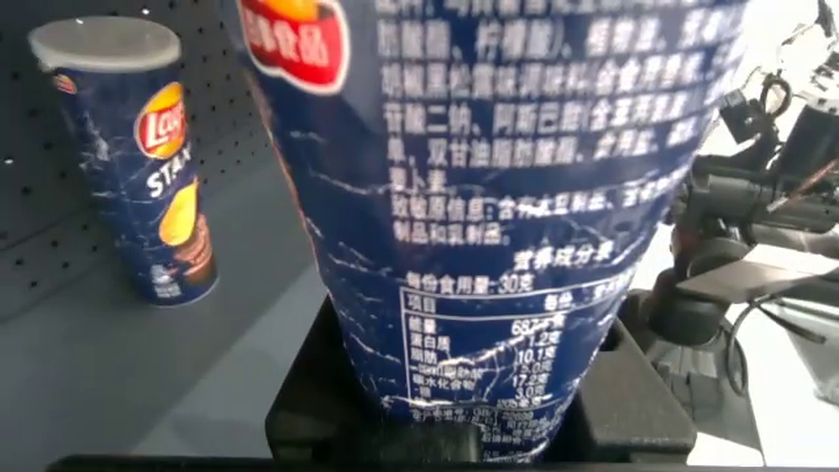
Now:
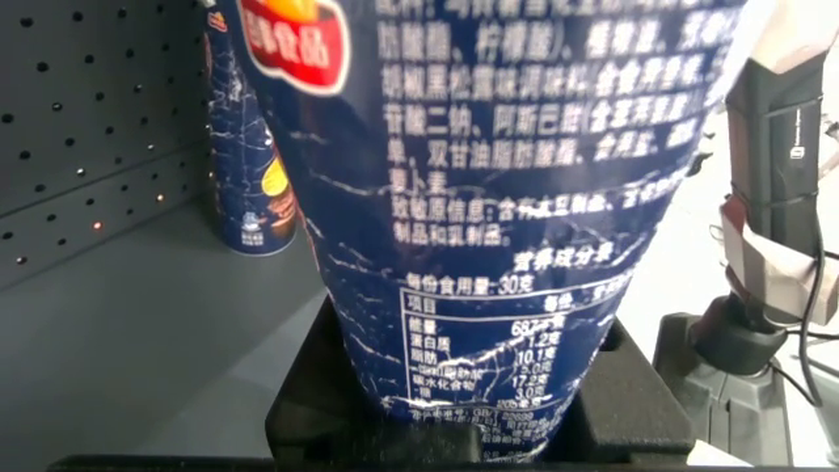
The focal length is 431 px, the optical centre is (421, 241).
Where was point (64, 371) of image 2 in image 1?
out of view
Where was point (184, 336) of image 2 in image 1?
[99, 407]
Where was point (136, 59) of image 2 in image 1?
[1, 128]
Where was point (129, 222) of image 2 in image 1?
[33, 295]
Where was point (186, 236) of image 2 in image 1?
[101, 299]
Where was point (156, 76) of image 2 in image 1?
[30, 142]
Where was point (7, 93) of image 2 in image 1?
out of view
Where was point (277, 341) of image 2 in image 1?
[202, 395]
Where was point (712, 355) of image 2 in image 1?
[665, 330]
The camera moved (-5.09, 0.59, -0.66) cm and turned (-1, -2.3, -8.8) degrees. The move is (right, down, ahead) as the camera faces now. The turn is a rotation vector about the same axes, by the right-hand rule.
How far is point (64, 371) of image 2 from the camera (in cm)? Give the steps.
Same point in image 1: out of view, so can't triangulate
Depth by eye ≈ 26.1 cm
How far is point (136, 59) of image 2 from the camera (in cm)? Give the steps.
Same point in image 1: (1, 128)
Lens distortion: too large to triangulate
Depth by eye ≈ 28.4 cm
